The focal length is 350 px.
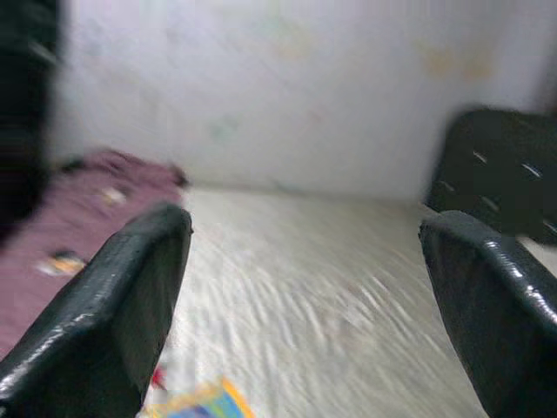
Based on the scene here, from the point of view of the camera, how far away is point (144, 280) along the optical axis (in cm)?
6.9

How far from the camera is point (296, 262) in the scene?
1.034 meters

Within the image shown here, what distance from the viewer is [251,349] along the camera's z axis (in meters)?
0.668

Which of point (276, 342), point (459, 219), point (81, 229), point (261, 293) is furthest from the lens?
point (81, 229)

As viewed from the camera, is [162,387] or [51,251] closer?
[162,387]

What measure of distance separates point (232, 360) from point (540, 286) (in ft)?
2.103

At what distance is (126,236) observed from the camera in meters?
0.075

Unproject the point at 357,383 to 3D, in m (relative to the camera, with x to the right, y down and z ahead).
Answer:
(0.136, 0.313, 0.623)

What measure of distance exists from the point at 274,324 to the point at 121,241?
71.7 cm

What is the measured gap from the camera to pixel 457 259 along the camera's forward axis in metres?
0.083

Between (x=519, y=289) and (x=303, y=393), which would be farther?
(x=303, y=393)

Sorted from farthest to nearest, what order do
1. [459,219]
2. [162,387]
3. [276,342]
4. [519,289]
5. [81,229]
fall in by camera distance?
[81,229], [276,342], [162,387], [459,219], [519,289]

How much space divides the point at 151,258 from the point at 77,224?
110.6 cm

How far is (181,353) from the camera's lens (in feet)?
2.072

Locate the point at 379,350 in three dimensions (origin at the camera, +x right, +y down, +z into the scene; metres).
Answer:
(0.200, 0.292, 0.715)

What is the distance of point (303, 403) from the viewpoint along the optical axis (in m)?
0.568

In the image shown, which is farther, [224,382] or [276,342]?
[276,342]

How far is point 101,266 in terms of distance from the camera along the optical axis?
0.217ft

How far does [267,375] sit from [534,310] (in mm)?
621

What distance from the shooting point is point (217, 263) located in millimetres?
963

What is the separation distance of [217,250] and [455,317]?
98.5cm

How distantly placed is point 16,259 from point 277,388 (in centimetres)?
68.0

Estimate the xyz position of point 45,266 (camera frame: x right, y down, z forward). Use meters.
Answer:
(-0.540, 0.141, 0.815)
